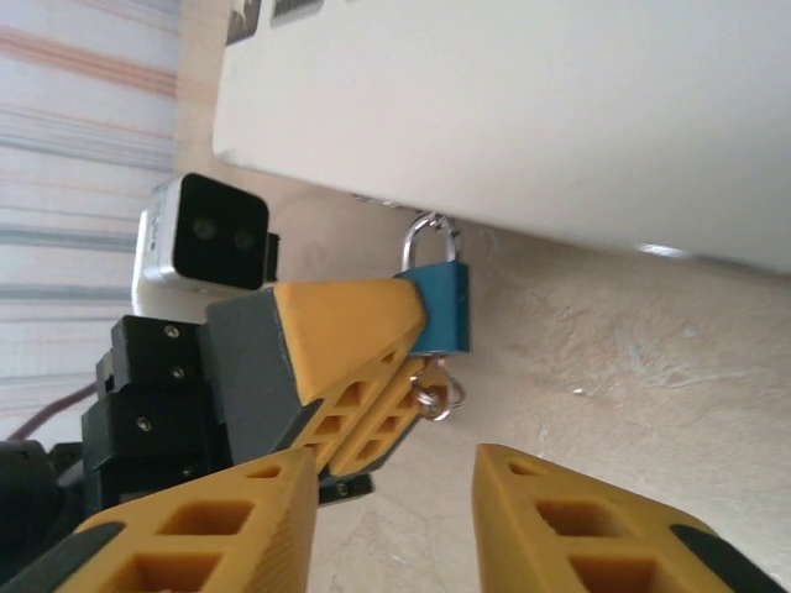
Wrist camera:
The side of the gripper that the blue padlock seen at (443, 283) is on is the right.
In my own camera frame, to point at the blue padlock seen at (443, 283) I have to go up.
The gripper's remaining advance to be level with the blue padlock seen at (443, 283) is 0.048 m.
